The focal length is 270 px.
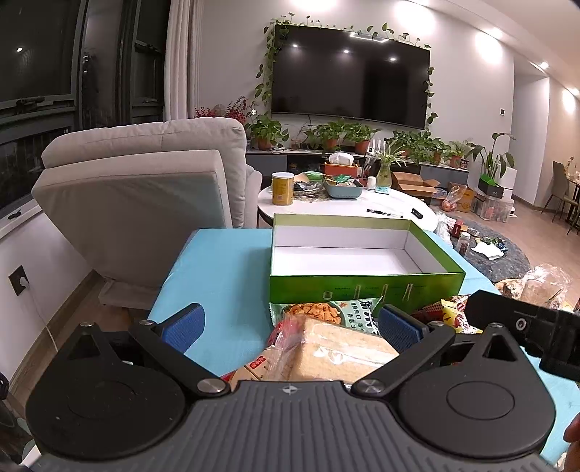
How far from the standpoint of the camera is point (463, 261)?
0.491m

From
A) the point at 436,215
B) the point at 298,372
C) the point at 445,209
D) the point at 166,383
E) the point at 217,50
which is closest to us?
the point at 166,383

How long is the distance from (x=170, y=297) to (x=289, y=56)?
2.505 metres

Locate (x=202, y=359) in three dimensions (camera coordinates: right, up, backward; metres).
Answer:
(-0.097, -0.130, -0.277)

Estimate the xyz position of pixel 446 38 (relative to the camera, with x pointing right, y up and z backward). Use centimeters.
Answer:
(171.5, 223.3, -193.7)

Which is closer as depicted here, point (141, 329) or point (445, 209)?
point (141, 329)

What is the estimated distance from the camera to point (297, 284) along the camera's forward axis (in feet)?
1.045

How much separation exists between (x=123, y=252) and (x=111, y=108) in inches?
52.42

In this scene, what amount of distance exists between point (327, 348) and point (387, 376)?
15.3cm

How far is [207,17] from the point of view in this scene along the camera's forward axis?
1844mm

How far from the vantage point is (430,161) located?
96.08 inches

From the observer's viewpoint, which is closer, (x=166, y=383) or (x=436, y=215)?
(x=166, y=383)

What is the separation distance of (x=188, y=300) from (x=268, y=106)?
2382 mm

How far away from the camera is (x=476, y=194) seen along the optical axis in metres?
2.311

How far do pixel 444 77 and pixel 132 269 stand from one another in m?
3.182

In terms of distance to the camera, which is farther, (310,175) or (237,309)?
(310,175)

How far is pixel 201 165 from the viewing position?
498mm

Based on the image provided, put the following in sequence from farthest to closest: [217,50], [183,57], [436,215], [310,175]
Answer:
[217,50], [183,57], [310,175], [436,215]

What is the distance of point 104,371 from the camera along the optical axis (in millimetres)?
56

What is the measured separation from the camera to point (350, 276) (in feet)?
1.041

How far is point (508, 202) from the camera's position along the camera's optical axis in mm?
2156

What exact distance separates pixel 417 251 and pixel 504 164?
9.306 ft

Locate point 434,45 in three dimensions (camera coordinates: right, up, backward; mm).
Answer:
(1540, 2093, -1990)
